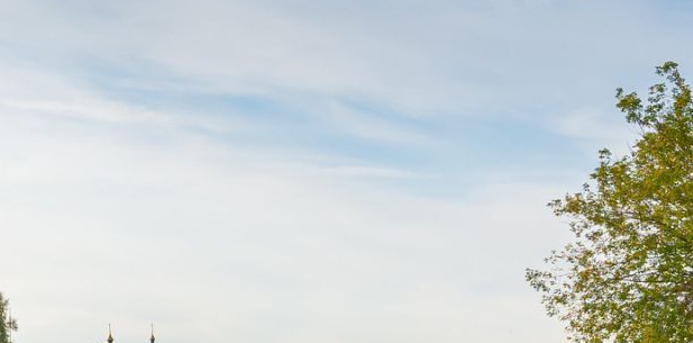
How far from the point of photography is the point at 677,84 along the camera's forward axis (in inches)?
1637

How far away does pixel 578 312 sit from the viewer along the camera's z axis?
3961 cm

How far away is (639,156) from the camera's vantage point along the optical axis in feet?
135

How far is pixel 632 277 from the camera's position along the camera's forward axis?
39.1 metres

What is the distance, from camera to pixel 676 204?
1522 inches

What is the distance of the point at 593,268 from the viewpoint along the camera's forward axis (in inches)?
1553

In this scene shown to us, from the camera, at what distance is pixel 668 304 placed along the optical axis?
125 ft

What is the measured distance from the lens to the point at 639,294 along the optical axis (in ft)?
127
